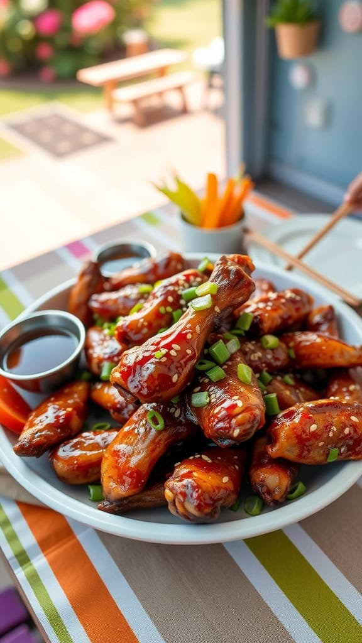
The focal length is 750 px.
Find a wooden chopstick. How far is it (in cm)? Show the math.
Position in the image: (302, 267)
Opposite edges: (246, 230), (359, 304)
Size in the image = sqrt((359 - 246)**2 + (304 - 230)**2) = 135 px
Actual size ~ 13.5 cm
Depth = focal length * actual size / size in the image = 750 * 13.5 / 135 = 75.0 cm
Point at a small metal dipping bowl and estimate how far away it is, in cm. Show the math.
Position in the image: (124, 251)
Opposite edges: (95, 260), (153, 246)
Size in the image = sqrt((153 - 95)**2 + (260 - 246)**2) = 60 px
Actual size ~ 6.2 cm
Depth = focal length * actual size / size in the image = 750 * 6.2 / 60 = 77.5 cm
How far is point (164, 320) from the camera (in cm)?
59.6
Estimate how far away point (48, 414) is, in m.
0.601
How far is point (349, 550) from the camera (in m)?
0.580
